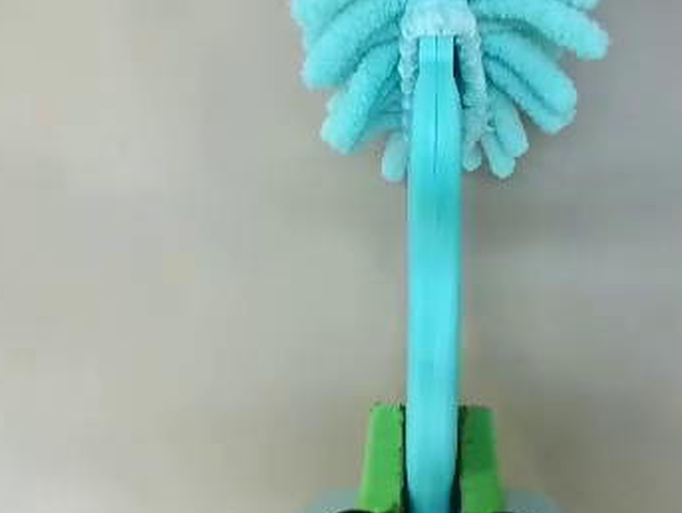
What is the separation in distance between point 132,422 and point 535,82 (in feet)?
0.674

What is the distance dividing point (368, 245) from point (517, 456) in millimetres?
81

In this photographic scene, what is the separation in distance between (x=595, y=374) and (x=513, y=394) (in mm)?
26

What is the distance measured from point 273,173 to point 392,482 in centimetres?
14.7

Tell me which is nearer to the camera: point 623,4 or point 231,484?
point 623,4

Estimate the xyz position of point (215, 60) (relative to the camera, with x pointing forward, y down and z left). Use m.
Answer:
(0.248, -0.069, 0.045)

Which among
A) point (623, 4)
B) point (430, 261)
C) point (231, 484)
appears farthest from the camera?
point (231, 484)

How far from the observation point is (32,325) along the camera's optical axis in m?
0.285

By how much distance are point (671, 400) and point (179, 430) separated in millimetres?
171

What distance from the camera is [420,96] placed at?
0.399 feet

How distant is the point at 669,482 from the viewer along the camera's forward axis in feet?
0.647

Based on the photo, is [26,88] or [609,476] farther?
[26,88]

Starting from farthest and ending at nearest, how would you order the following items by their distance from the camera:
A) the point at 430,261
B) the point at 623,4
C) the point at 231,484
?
the point at 231,484
the point at 623,4
the point at 430,261

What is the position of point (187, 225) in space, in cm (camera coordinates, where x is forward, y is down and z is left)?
(25.4, -1.1, 5.5)

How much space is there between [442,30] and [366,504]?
79 millimetres

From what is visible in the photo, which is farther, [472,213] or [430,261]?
[472,213]

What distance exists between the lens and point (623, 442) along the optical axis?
202 mm

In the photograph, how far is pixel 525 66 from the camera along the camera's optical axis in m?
0.129

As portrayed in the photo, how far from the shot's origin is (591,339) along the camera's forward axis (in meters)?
0.205

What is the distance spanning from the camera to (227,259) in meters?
0.249

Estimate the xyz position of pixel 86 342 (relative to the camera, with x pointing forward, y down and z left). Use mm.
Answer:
(275, 34, 101)

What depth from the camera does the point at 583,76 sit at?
0.203 metres

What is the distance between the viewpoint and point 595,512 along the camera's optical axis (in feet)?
0.676
